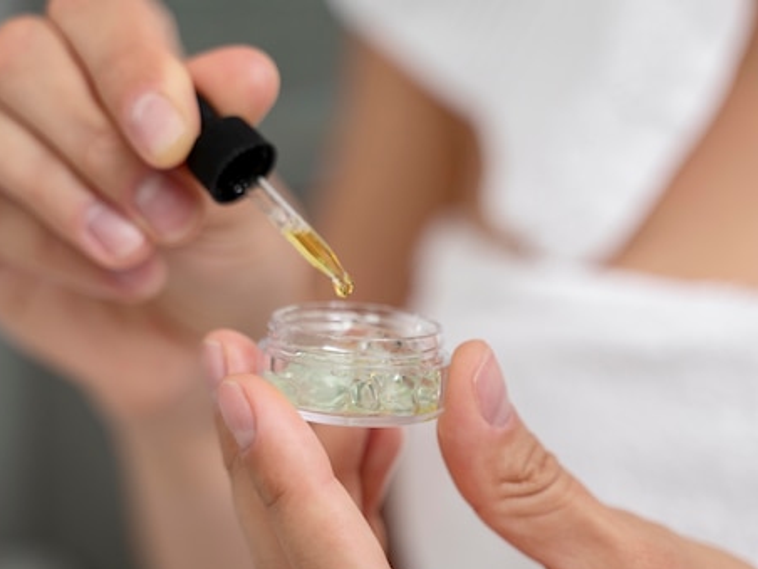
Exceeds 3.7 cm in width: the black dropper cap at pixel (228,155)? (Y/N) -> N.
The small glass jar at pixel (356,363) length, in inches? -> 1.5 in.
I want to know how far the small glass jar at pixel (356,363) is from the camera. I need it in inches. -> 14.6 in.
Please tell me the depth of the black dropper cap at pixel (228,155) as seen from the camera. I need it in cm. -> 39.6 cm.
